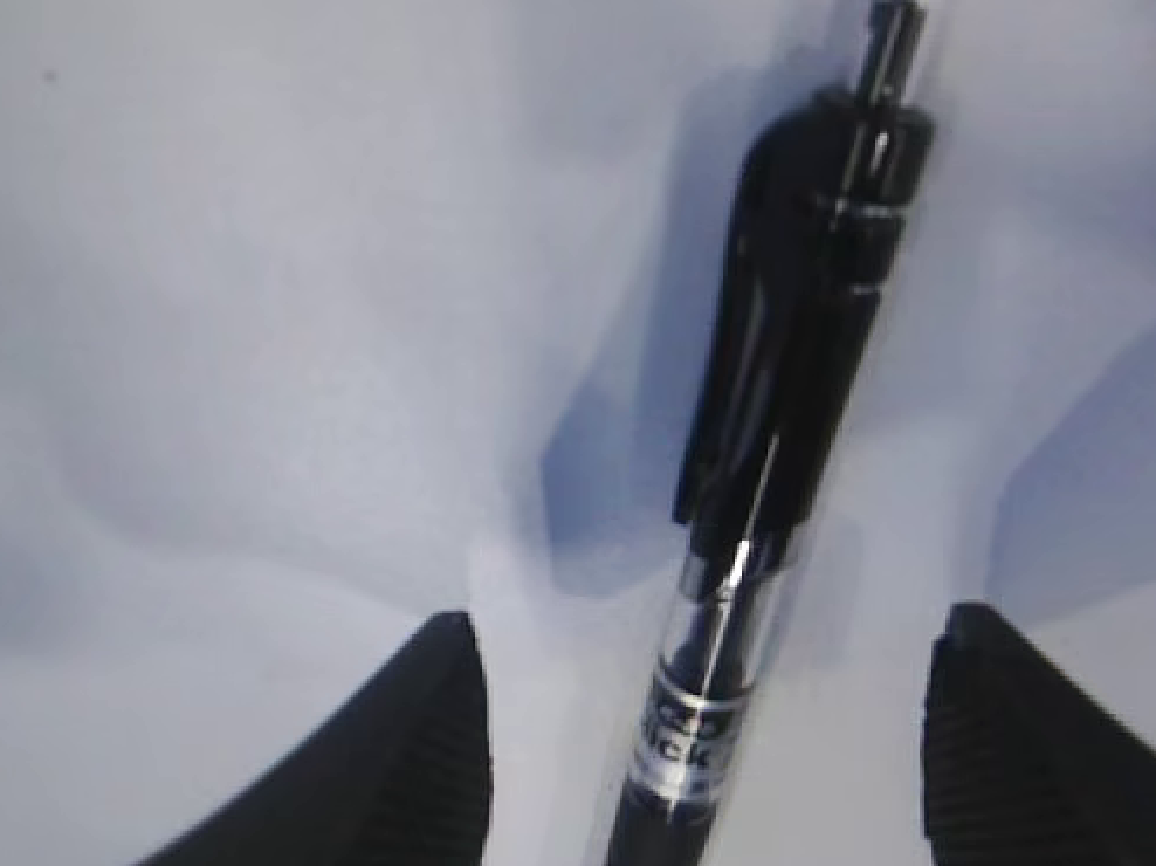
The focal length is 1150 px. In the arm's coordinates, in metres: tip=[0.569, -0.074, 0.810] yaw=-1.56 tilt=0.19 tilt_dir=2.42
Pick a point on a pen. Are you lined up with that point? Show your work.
Pen: at (766, 492)
Where the gripper would land: (701, 612)
Error right in the image: about 0.006 m
Error up in the image: about 0.016 m
Image right, in the arm's axes = (cos(yaw), sin(yaw)) = (cos(-1.56), sin(-1.56)) = (0.011, -1.000)
Image up, in the arm's axes = (-sin(yaw), cos(yaw)) = (1.000, 0.011)
Move = error right * image right + error up * image up = 0.006 * (0.011, -1.000) + 0.016 * (1.000, 0.011) = (0.016, -0.006) m
New position = tip + move = (0.569, -0.074) + (0.016, -0.006) = (0.585, -0.080) m
Length of the move = sqrt(0.016^2 + (-0.006)^2) = 0.017 m
Lined up (within 0.02 m)? 0.017 < 0.02, so yes
